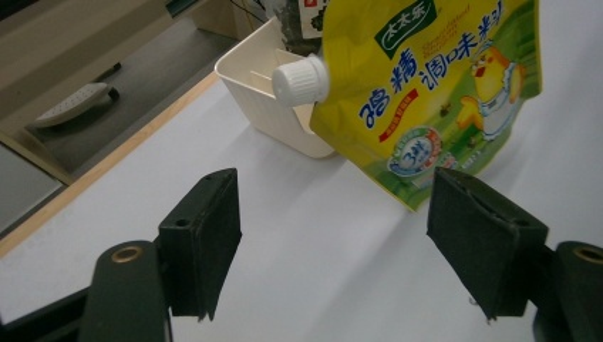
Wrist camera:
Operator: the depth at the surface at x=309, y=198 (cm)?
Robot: about 31.3 cm
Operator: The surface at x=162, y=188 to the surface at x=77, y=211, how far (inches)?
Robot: about 4.5 in
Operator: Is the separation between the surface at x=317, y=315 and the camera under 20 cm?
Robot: no
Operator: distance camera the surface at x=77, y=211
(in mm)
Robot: about 377 mm
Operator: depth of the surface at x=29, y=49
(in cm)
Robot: about 104.1 cm
